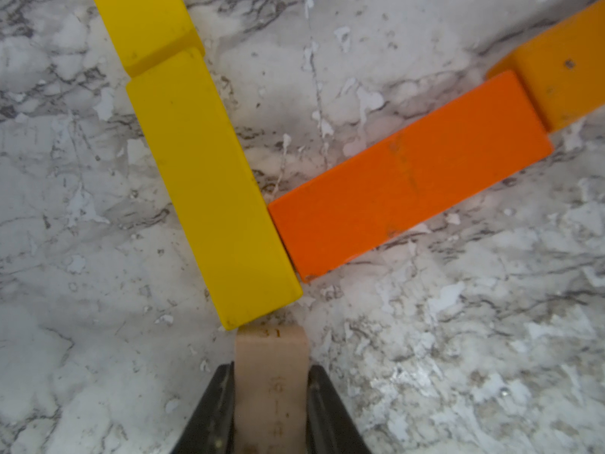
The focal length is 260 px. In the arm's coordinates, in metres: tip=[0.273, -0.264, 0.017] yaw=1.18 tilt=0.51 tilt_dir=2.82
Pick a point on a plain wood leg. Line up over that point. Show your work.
Plain wood leg: at (270, 345)
Spot straight below the gripper: (266, 375)
Offset right in the image ~ 0.002 m
Offset up in the image ~ 0.014 m
Image right, in the arm's axes = (cos(yaw), sin(yaw)) = (cos(1.18), sin(1.18)) = (0.381, 0.925)
Image up, in the arm's axes = (-sin(yaw), cos(yaw)) = (-0.925, 0.381)
Move = offset right * image right + offset up * image up = 0.002 * (0.381, 0.925) + 0.014 * (-0.925, 0.381) = (-0.012, 0.007) m
Target = tip + move = (0.273, -0.264) + (-0.012, 0.007) = (0.261, -0.257) m
Distance to move = sqrt((-0.012)**2 + 0.007**2) = 0.014 m
Lined up to begin with (within 0.02 m)? 0.014 < 0.02, so yes
